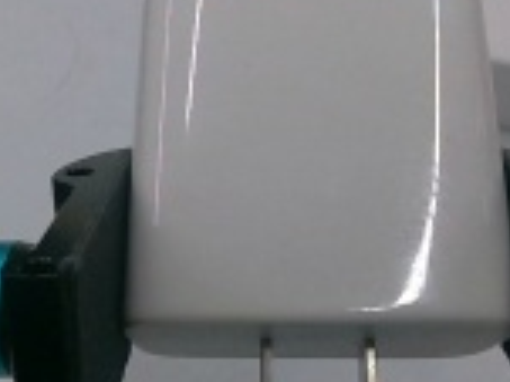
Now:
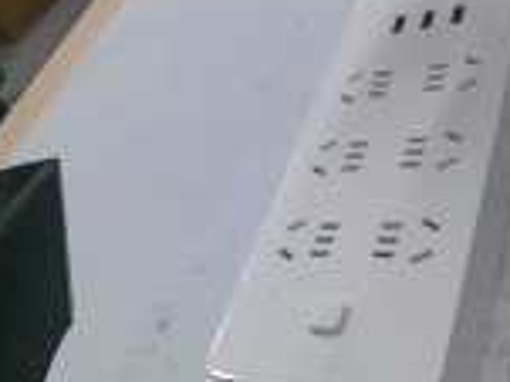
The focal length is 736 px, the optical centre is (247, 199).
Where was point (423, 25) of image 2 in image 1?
out of view
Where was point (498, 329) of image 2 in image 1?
out of view
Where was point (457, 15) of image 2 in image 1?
out of view
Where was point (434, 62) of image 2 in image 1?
out of view
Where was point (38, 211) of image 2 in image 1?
on the gripper
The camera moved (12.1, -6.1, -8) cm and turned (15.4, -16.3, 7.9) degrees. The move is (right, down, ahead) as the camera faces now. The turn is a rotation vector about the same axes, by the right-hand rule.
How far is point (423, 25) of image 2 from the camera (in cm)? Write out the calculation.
In image 1: out of view, so can't triangulate
Depth by eye ≈ 33.5 cm
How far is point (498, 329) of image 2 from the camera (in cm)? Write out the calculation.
In image 1: out of view, so can't triangulate
Depth by eye ≈ 25.2 cm
